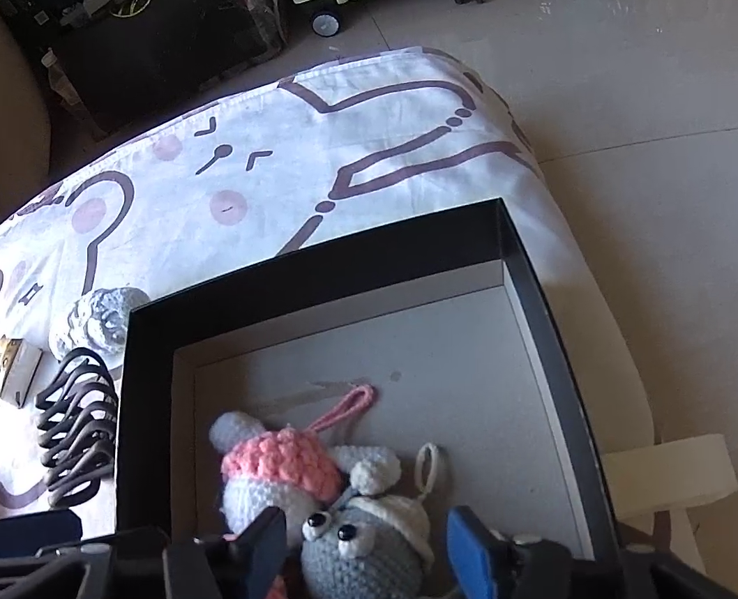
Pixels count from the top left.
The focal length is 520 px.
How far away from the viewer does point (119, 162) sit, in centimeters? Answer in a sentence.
From the viewpoint of this photo, point (119, 162) is 47.5 centimeters away.
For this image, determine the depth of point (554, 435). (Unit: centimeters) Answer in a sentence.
Point (554, 435) appears at a camera distance of 22.9 centimeters.
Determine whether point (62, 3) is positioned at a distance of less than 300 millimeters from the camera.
no
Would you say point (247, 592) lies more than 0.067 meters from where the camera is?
yes
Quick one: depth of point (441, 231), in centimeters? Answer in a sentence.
The range from the camera to point (441, 231) is 24.8 centimeters.
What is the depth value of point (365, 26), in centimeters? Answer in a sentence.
Measured from the camera, point (365, 26) is 87.0 centimeters away.
